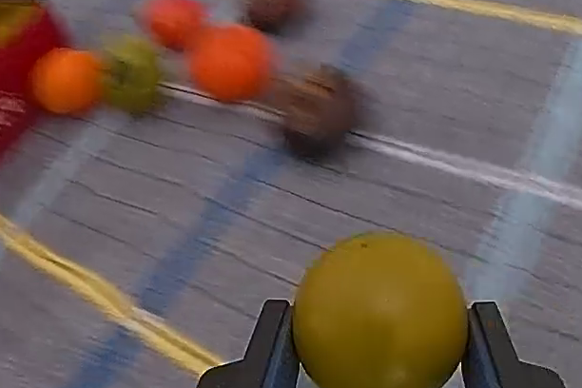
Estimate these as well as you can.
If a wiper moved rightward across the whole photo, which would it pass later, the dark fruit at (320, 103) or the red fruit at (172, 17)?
the dark fruit
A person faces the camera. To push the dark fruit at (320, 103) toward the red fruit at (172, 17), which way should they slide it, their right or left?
right
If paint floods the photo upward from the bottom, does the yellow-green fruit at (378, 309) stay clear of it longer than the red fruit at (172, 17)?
no
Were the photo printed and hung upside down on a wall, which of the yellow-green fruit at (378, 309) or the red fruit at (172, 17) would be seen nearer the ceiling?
the yellow-green fruit
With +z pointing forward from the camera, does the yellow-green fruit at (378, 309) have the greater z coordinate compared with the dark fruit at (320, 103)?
no
